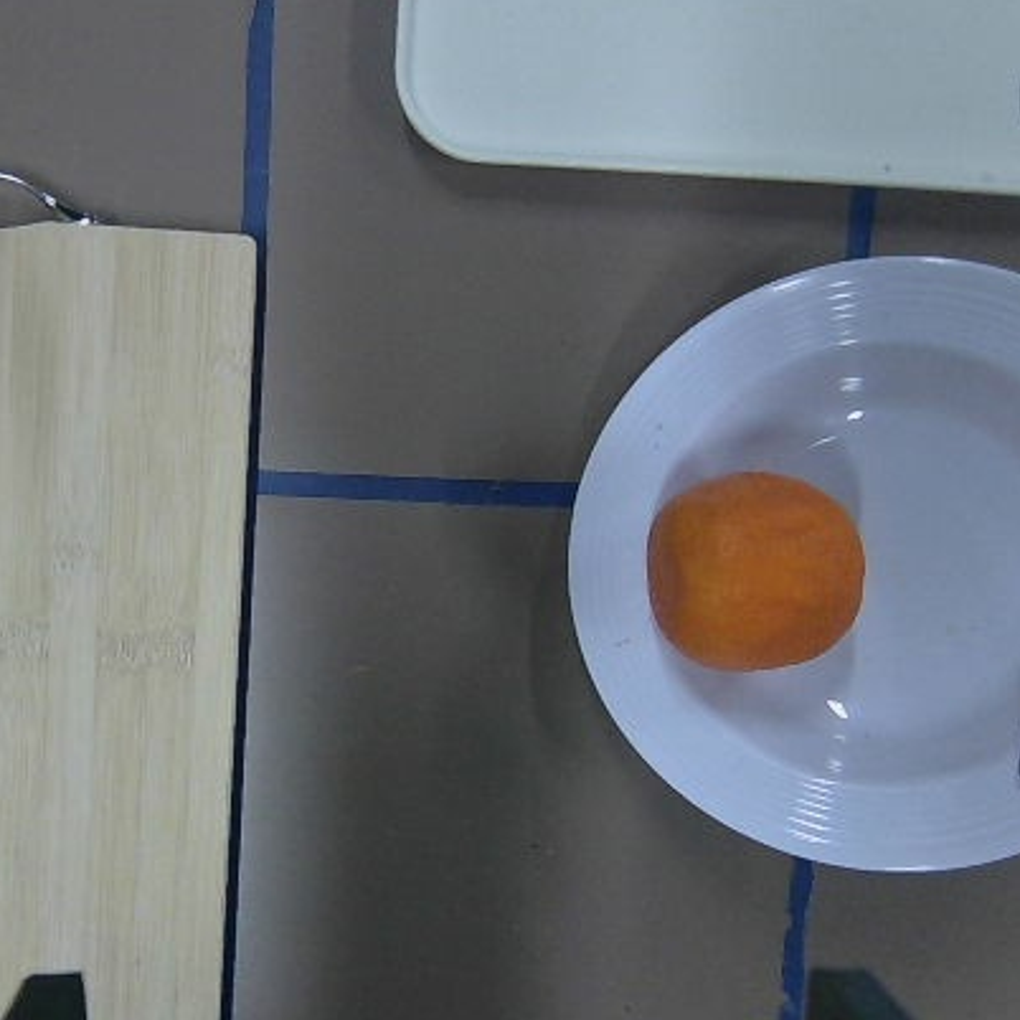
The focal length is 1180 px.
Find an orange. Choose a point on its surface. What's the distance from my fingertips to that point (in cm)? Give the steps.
Where the fingertips would meet: at (435, 1002), depth ≈ 16.0 cm
Orange: at (757, 564), depth ≈ 42.8 cm
Forward = object depth − fingertip depth = 42.8 − 16.0 = 26.8 cm
Right of the fingertips ≈ 13.8 cm
Down from the fingertips ≈ -6.3 cm
Total distance = √(forward² + right² + down²) = √(26.8² + 13.8² + (-6.3)²) = 30.8 cm
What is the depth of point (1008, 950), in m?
0.500
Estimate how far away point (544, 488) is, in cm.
47.5
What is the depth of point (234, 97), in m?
0.455
